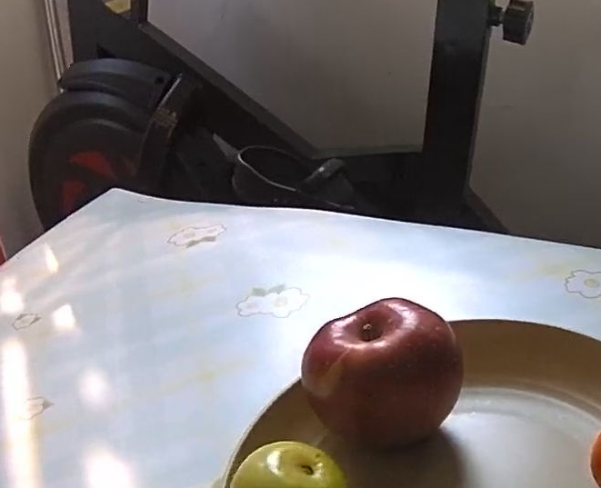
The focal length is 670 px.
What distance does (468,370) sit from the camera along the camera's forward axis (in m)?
0.316

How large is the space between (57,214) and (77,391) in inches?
36.53

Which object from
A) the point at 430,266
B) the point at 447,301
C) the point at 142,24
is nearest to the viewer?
the point at 447,301

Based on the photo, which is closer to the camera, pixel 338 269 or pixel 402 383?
pixel 402 383

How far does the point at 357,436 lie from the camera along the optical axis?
0.895 feet

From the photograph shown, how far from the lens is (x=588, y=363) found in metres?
0.287

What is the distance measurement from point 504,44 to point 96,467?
90.8 centimetres

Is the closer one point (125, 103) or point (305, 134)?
point (125, 103)

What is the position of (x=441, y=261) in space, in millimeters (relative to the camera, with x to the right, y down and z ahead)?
(91, 10, 435)

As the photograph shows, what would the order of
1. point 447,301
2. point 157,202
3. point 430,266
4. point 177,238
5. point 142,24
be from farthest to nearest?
point 142,24 > point 157,202 > point 177,238 > point 430,266 > point 447,301

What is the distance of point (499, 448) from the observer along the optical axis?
0.901ft

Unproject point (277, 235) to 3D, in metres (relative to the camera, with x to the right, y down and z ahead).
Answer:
(-0.017, -0.006, 0.514)

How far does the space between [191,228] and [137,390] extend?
7.97 inches

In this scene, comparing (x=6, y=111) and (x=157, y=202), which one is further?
(x=6, y=111)

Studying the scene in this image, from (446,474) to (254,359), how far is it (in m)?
0.145

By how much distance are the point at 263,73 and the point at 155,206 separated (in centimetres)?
67.6

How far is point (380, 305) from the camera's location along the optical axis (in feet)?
0.948

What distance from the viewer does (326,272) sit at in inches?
17.70

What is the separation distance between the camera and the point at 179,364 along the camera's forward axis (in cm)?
39.1

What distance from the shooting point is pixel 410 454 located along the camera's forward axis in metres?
0.284

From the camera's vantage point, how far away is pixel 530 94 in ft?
3.354

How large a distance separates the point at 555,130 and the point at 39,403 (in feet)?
2.945

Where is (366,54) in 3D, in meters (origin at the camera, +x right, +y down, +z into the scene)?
(0.107, -0.325, 1.130)
